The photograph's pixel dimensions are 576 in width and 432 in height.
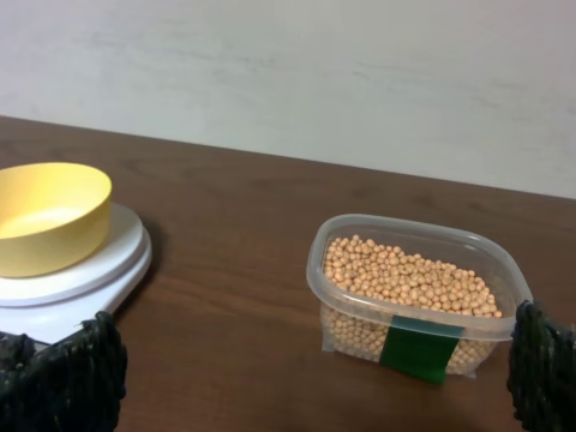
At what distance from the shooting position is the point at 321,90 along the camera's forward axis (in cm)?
56.2

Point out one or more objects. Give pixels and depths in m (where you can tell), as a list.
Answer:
- pale yellow bowl (24,216): 0.352 m
- pale wall (409,72): 0.524 m
- tan beans (409,276): 0.300 m
- clear plastic container (316,270)

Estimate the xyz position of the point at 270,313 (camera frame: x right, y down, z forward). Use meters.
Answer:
(-0.014, 0.083, 0.334)

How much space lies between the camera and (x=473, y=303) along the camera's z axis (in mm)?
277

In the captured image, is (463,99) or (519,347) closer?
(519,347)

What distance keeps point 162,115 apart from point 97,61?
121mm

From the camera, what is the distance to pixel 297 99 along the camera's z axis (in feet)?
1.888

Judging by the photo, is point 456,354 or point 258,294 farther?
point 258,294

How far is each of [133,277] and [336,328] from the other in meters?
0.174

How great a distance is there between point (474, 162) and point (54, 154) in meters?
0.628

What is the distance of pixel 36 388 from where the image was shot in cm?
7.3

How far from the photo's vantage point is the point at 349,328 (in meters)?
0.273

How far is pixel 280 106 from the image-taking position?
1.923 feet

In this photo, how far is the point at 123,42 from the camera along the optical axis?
586mm

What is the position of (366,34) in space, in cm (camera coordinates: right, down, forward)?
(10.6, -24.3, 51.2)

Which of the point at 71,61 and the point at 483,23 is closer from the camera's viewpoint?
the point at 483,23

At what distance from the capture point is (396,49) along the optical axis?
0.513m

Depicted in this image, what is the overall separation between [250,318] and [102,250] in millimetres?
134
